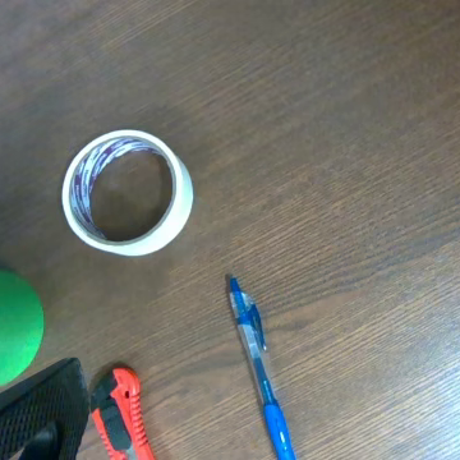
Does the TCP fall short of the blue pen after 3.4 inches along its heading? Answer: Yes.
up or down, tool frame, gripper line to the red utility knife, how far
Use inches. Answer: 6.0 down
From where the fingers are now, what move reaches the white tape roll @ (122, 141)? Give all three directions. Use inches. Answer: 5.0 to the left, then 0.1 up, then 9.3 forward
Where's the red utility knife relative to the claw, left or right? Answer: left
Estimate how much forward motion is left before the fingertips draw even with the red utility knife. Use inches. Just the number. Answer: 5.5
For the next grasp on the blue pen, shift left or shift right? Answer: left
